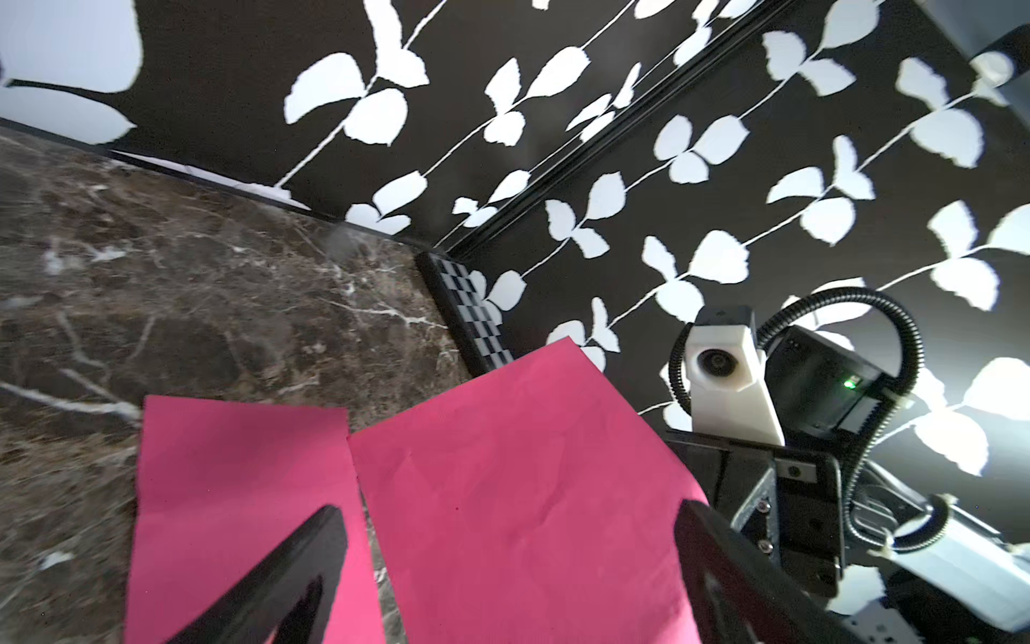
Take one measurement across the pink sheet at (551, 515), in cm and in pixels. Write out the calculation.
True size ≈ 13.7 cm
Edges: (386, 567), (689, 473)
Size in pixels = √((689 - 386)² + (567 - 473)²) = 317 px
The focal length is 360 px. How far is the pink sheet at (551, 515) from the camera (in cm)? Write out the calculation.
Distance = focal length · true size / size in pixels = 360 · 13.7 / 317 = 15.6 cm
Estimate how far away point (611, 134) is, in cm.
78.0
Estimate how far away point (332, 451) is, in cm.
31.4
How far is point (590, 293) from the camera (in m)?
0.81
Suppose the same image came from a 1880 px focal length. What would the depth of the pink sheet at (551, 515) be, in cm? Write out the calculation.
Distance = focal length · true size / size in pixels = 1880 · 13.7 / 317 = 81.2 cm
